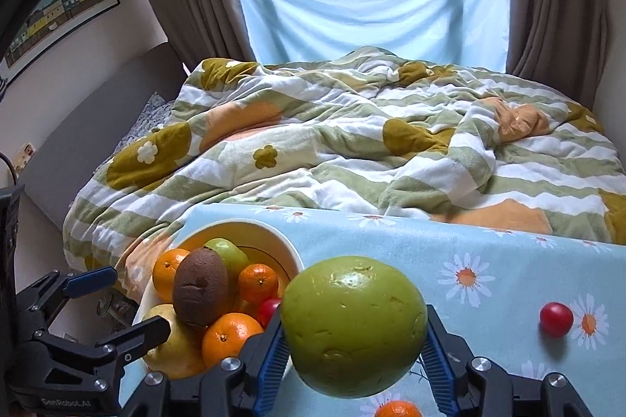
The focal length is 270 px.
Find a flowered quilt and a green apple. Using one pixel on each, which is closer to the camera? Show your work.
Flowered quilt: pixel (373, 132), depth ≈ 60.9 cm
Green apple: pixel (353, 316), depth ≈ 8.2 cm
Comparison: 8.2 < 60.9
Closer: green apple
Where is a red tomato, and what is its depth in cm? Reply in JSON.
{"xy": [556, 316], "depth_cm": 18.1}
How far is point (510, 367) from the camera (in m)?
0.185
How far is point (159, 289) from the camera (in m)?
0.222
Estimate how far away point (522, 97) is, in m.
0.728
